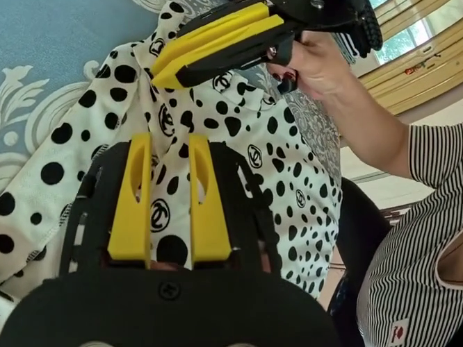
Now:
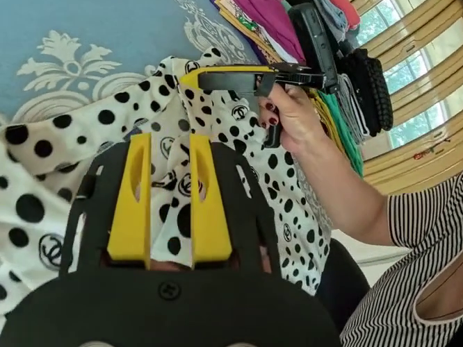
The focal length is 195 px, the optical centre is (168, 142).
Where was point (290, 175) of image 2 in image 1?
[293, 133]
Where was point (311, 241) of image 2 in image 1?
[324, 195]
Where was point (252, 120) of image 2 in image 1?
[240, 86]
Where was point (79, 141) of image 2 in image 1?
[34, 221]
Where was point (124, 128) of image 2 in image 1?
[81, 174]
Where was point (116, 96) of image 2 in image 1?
[54, 134]
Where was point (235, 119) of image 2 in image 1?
[219, 93]
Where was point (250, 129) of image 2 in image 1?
[240, 98]
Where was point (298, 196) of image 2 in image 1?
[305, 153]
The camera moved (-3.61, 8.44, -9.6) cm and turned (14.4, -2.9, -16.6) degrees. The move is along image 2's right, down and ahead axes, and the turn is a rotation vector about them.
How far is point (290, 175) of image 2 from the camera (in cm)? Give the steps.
Same point in image 1: (293, 133)
Lens distortion: too large to triangulate
Estimated depth: about 48.7 cm
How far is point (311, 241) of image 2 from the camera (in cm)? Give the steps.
Same point in image 1: (324, 195)
Lens distortion: too large to triangulate
Estimated depth: about 44.7 cm
